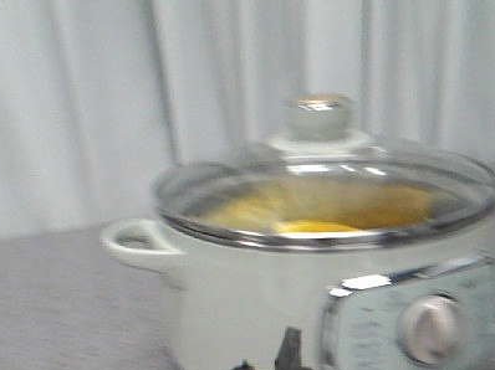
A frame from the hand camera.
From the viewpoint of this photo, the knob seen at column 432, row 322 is 334 mm away.
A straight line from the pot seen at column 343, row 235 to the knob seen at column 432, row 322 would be 69 mm long.
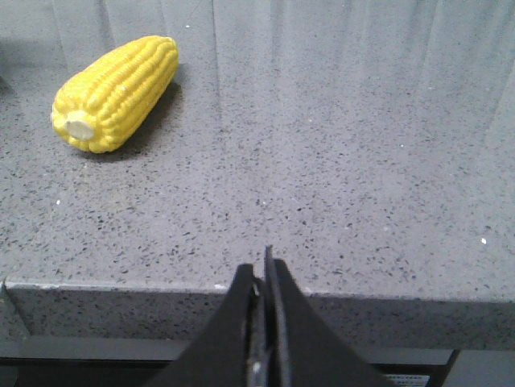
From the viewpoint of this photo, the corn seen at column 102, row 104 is 245 mm away.
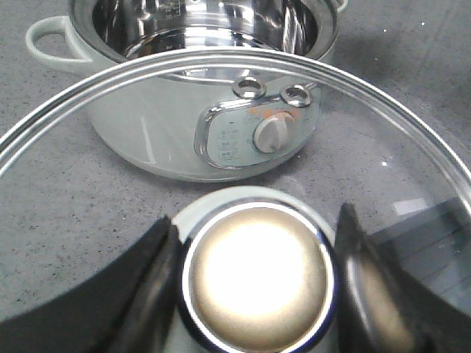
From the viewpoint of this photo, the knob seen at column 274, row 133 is 335 mm away.
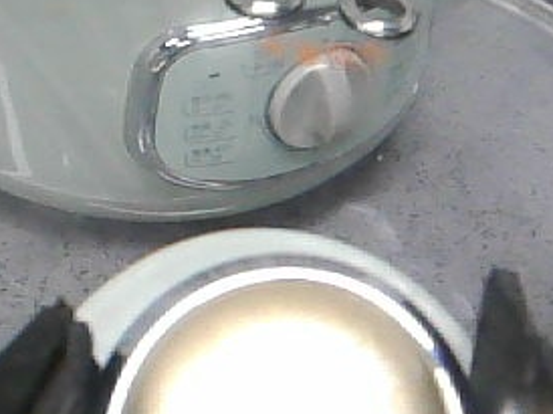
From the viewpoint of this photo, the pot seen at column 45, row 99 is 333 mm away.
